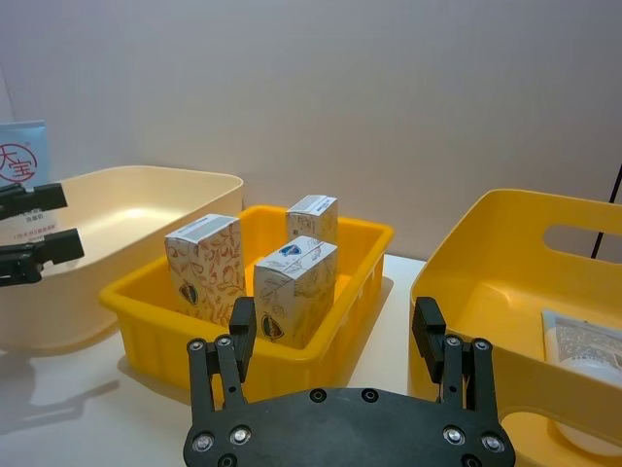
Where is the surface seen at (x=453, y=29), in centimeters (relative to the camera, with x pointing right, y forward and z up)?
(15.1, 40.8, 22.0)

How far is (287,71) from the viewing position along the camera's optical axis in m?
0.494

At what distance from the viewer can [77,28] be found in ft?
1.970

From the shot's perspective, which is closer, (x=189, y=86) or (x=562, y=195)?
(x=562, y=195)

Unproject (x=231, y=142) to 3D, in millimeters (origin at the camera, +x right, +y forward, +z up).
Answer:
(-120, 566, 135)

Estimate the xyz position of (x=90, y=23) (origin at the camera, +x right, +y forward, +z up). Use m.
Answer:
(-0.344, 0.586, 0.325)

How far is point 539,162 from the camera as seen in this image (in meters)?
0.420

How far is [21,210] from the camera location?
0.922 ft

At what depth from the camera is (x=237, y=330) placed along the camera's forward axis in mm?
154

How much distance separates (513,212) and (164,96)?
51.2cm

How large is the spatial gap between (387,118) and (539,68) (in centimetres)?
16.5

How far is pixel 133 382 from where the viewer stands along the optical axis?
0.298 m

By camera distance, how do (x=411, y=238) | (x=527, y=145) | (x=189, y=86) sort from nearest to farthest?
1. (x=527, y=145)
2. (x=411, y=238)
3. (x=189, y=86)

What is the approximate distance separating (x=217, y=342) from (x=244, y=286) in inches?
8.82

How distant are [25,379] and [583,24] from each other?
58.5cm

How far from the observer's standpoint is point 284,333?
270 millimetres

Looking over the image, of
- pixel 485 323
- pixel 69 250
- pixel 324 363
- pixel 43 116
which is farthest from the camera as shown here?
pixel 43 116

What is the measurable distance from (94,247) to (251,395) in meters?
0.384

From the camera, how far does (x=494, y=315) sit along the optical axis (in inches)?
15.50

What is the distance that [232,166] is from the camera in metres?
0.582

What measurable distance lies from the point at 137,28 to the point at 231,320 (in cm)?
56.9

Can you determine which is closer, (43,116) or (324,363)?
(324,363)

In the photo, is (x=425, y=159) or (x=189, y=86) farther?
(x=189, y=86)
